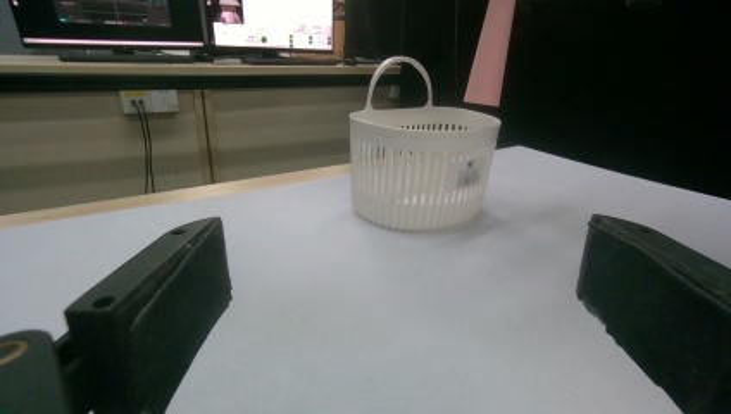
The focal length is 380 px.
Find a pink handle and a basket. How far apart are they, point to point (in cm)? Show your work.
Pink handle: at (490, 52), depth ≈ 31.3 cm
Basket: at (423, 173), depth ≈ 33.4 cm
Gap in the image plane ≈ 11.3 cm
Depth gap = 33.4 - 31.3 = 2.1 cm
Distance = √(gap in the image plane² + depth gap²) = √(11.3² + 2.1²) = 11.5 cm
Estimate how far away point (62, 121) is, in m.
1.15
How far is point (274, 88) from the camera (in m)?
1.48
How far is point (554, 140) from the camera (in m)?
1.13
